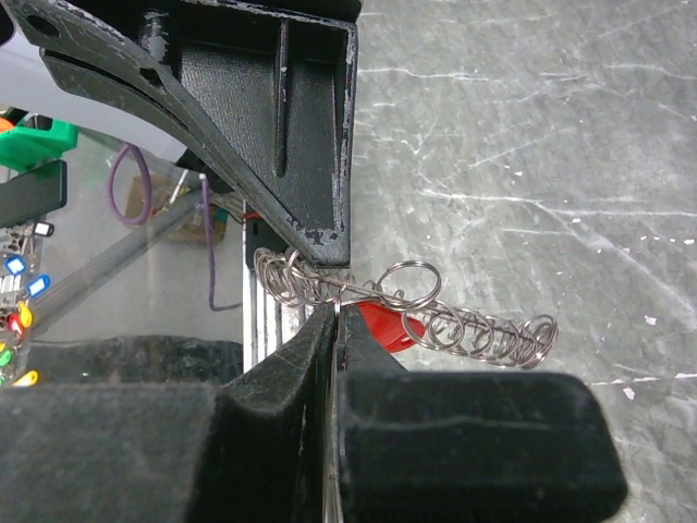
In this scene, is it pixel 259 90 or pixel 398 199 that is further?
pixel 398 199

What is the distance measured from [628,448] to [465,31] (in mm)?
423

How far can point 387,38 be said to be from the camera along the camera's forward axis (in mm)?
497

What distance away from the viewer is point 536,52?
424 millimetres

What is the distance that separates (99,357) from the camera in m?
0.550

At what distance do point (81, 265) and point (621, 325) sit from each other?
0.664 metres

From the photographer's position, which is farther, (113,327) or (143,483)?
(113,327)

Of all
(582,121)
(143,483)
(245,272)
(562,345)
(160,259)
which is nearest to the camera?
(143,483)

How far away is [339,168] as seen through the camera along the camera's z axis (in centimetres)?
14.8

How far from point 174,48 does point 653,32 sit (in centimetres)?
43.7

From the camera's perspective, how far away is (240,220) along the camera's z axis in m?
0.511

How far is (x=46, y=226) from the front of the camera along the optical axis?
648 millimetres

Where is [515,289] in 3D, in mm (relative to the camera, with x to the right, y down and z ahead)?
(141, 27, 378)

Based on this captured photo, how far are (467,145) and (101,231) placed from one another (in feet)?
1.682

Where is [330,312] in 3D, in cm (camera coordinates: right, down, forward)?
(-0.8, 1.7, 13.7)

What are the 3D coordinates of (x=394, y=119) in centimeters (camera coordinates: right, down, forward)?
(4.2, -15.2, 46.7)

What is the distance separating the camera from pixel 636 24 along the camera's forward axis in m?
0.393

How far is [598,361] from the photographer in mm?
341

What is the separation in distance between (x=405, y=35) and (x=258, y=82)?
40.6 cm

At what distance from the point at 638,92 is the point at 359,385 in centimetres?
45.5

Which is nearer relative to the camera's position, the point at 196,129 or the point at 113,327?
the point at 196,129

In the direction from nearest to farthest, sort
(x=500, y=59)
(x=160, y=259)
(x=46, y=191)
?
(x=500, y=59) < (x=160, y=259) < (x=46, y=191)

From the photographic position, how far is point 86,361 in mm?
557
